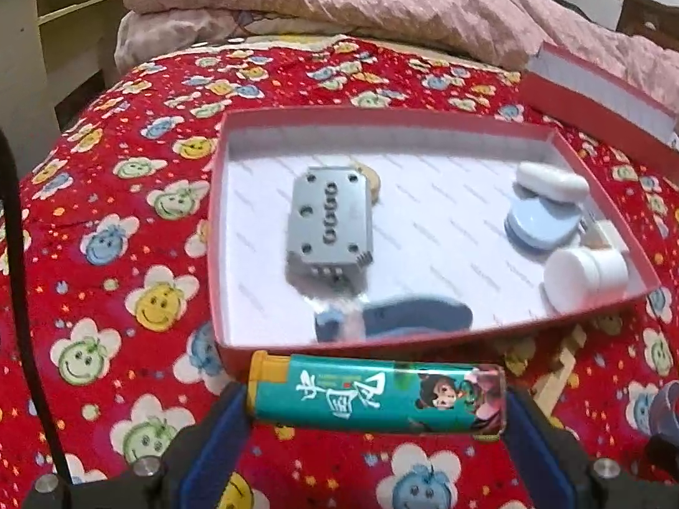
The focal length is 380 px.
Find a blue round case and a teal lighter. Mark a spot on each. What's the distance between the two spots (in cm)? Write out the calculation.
Blue round case: pixel (542, 227), depth ≈ 24.0 cm
Teal lighter: pixel (377, 390), depth ≈ 10.9 cm
Gap across the image ≈ 13.5 cm
Depth gap = 24.0 − 10.9 = 13.1 cm
Distance = √(gap across the image² + depth gap²) = √(13.5² + 13.1²) = 18.8 cm
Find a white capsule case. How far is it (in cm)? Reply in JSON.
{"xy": [552, 180], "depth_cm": 24.7}
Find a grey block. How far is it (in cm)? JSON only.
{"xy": [331, 224], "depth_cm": 19.4}
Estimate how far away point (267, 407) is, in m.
0.107
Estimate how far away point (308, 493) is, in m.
0.144
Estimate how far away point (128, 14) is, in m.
0.534
